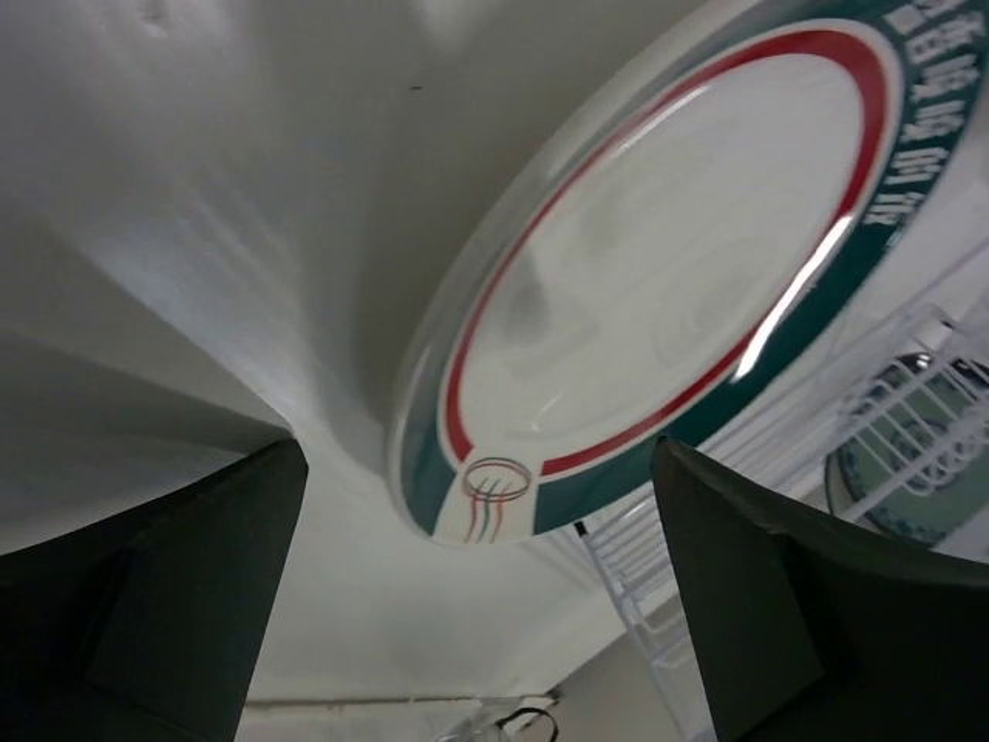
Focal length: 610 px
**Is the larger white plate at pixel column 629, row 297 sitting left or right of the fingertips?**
Right

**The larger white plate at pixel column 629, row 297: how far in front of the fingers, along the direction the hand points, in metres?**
About 0.051 metres

